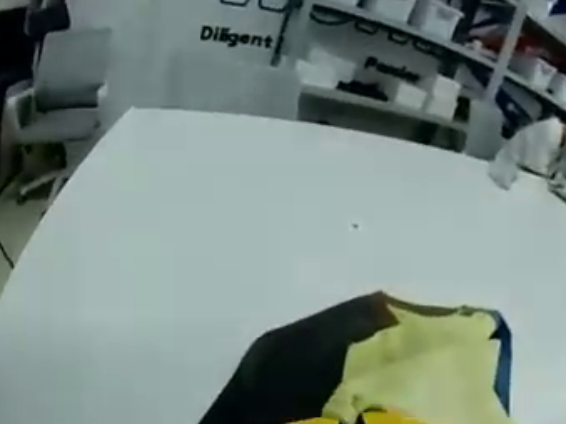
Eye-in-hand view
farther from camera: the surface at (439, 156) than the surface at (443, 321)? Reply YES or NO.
YES.
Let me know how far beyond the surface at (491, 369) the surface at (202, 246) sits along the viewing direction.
0.156 meters.
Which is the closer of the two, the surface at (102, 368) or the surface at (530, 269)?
The surface at (102, 368).
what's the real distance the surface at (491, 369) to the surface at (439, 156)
0.926 meters.
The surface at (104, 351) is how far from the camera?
0.275 meters.
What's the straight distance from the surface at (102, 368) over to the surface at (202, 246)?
0.206 meters.
